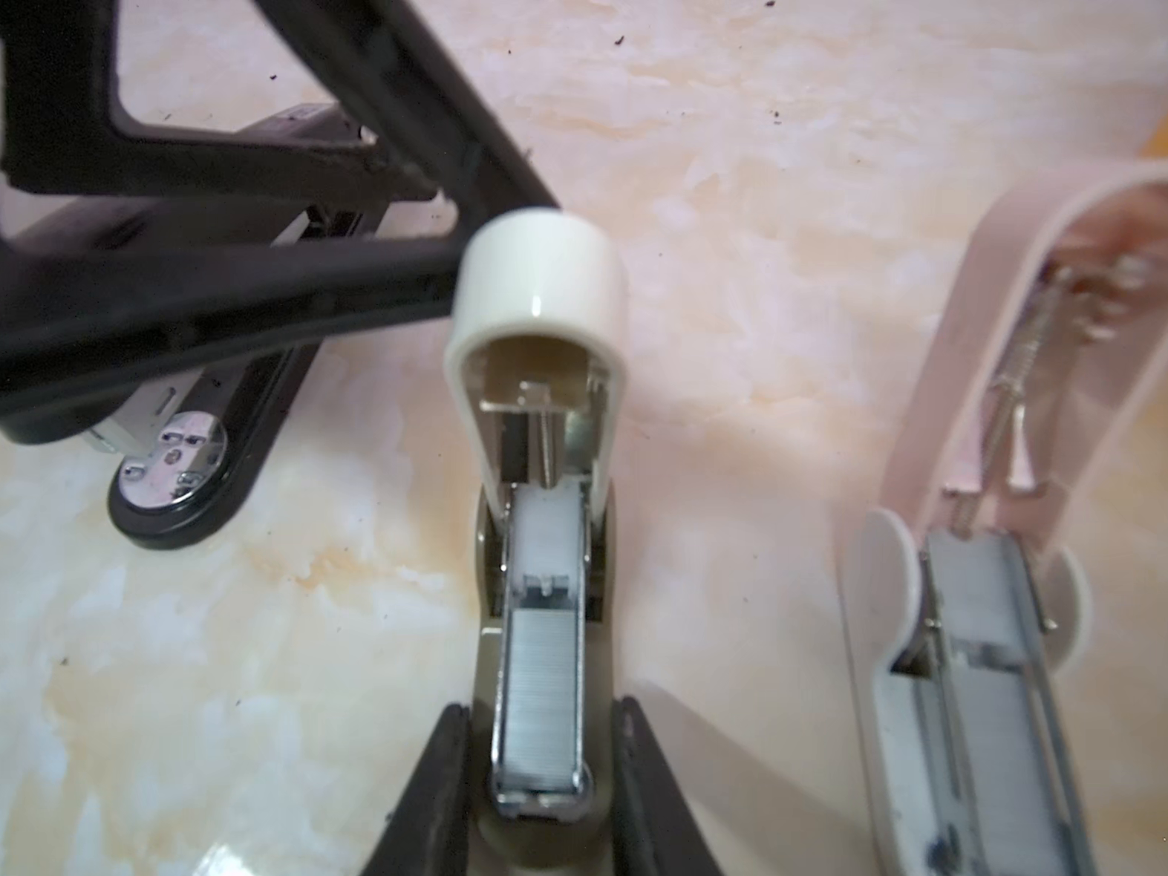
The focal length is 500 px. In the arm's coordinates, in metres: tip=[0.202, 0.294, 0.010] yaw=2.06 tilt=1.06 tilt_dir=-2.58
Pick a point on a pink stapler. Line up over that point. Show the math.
Pink stapler: pixel (983, 617)
Where the gripper would land: (529, 730)
Error right in the picture ≈ 0.080 m
Error up in the picture ≈ 0.014 m
Picture right, in the arm's axes = (cos(yaw), sin(yaw)) = (cos(2.06), sin(2.06)) = (-0.470, 0.883)
Picture up, in the arm's axes = (-sin(yaw), cos(yaw)) = (-0.883, -0.470)
Move = error right * picture right + error up * picture up = 0.080 * (-0.470, 0.883) + 0.014 * (-0.883, -0.470) = (-0.050, 0.064) m
Target = tip + move = (0.202, 0.294) + (-0.050, 0.064) = (0.152, 0.358) m
Length of the move = sqrt((-0.050)^2 + 0.064^2) = 0.081 m
Already lined up (within 0.02 m)? 0.081 >= 0.02, so no
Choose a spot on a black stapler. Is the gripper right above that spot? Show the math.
Black stapler: pixel (174, 477)
Where the gripper would land: (529, 730)
Error right in the picture ≈ -0.095 m
Error up in the picture ≈ 0.057 m
Picture right, in the arm's axes = (cos(yaw), sin(yaw)) = (cos(2.06), sin(2.06)) = (-0.470, 0.883)
Picture up, in the arm's axes = (-sin(yaw), cos(yaw)) = (-0.883, -0.470)
Move = error right * picture right + error up * picture up = -0.095 * (-0.470, 0.883) + 0.057 * (-0.883, -0.470) = (-0.006, -0.111) m
Target = tip + move = (0.202, 0.294) + (-0.006, -0.111) = (0.196, 0.183) m
Length of the move = sqrt((-0.006)^2 + (-0.111)^2) = 0.111 m
Lined up (within 0.02 m)? 0.111 >= 0.02, so no
